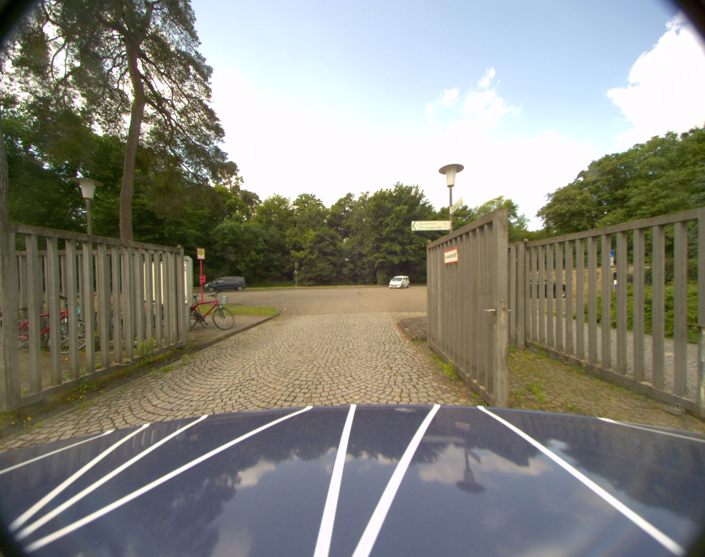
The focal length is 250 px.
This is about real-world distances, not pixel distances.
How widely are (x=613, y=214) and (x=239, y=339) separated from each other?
47927 mm

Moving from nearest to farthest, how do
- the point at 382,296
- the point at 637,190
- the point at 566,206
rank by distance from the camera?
the point at 382,296
the point at 637,190
the point at 566,206

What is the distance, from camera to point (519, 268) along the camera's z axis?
196 inches

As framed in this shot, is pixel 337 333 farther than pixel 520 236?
No

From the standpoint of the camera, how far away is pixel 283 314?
41.1 ft

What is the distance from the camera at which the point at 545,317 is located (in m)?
4.57

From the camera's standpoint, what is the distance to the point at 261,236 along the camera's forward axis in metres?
41.2

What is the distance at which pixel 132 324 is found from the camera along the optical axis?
427 centimetres

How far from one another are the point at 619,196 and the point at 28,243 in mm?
53158

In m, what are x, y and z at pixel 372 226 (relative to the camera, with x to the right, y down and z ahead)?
(3.42, -9.95, 44.71)

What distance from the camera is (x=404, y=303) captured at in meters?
15.7

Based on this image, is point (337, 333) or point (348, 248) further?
point (348, 248)

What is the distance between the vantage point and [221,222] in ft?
144

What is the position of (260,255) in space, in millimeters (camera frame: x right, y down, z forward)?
(-15038, -4100, 40032)

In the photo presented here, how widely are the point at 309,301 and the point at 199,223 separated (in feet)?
102

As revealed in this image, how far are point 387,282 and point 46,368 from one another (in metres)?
52.4

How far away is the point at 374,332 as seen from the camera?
25.1 ft

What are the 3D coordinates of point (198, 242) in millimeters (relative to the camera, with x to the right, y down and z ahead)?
(-25277, -6352, 40207)

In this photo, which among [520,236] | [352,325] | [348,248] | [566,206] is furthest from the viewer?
[520,236]

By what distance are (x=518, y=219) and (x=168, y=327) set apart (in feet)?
237

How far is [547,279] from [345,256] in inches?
1796

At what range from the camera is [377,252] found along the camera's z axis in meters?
51.9
